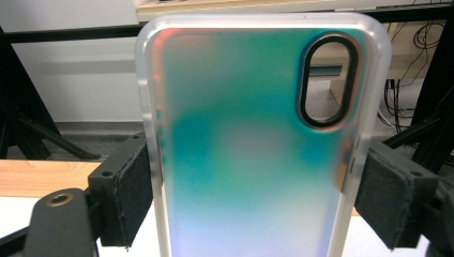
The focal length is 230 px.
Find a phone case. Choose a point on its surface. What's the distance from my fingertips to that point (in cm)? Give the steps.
Where the fingertips would meet: pixel (244, 145), depth ≈ 11.2 cm
Phone case: pixel (256, 166), depth ≈ 8.4 cm
Forward = object depth - fingertip depth = 8.4 - 11.2 = -2.8 cm
Right of the fingertips ≈ 0.2 cm
Down from the fingertips ≈ 0.5 cm
Distance = √(forward² + right² + down²) = √((-2.8)² + 0.2² + 0.5²) = 2.9 cm
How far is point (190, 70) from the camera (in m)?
0.072
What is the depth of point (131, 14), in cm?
113.9
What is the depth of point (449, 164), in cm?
110.9
